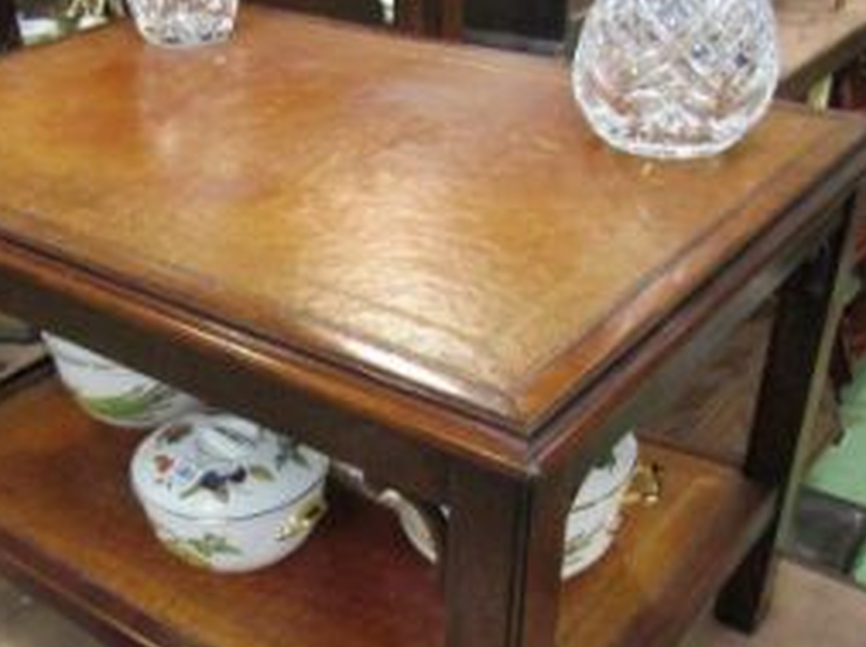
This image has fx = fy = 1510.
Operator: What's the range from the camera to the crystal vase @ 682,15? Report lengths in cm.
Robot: 121.4 cm.
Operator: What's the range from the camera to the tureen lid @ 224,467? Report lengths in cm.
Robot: 146.7 cm.
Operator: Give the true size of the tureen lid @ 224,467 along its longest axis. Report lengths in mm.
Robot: 187 mm.
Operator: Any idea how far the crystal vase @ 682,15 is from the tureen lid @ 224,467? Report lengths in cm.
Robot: 59.4 cm.
